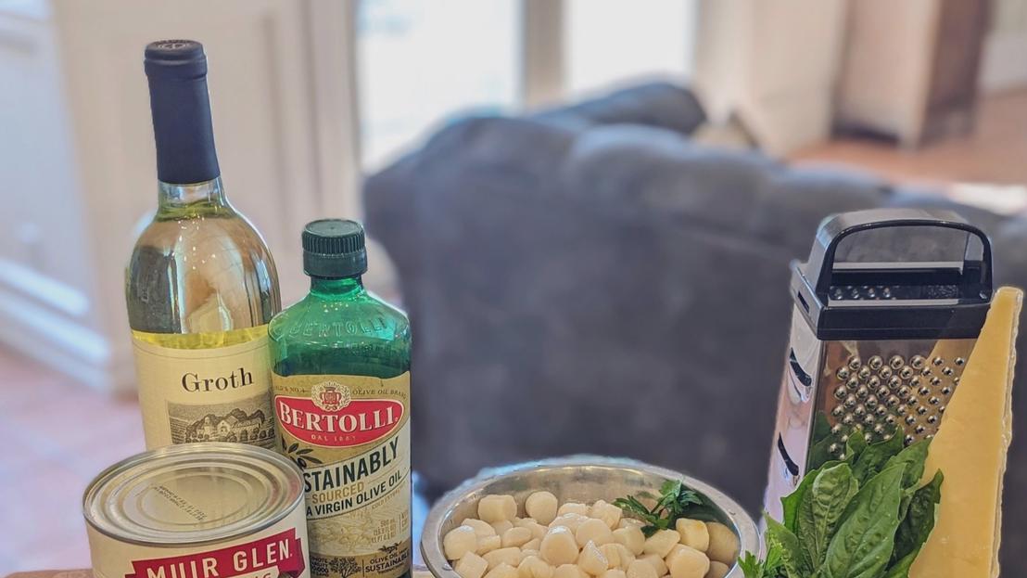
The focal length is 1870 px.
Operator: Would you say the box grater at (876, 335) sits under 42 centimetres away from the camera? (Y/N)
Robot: N.
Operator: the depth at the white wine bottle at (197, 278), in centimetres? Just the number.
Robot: 91.9
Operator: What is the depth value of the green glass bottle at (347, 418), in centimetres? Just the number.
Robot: 92.8
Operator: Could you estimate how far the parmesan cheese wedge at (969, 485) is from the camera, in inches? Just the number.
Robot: 37.2
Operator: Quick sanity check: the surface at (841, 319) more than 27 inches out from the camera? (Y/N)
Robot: Y.
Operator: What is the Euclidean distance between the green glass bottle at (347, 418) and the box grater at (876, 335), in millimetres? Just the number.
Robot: 273
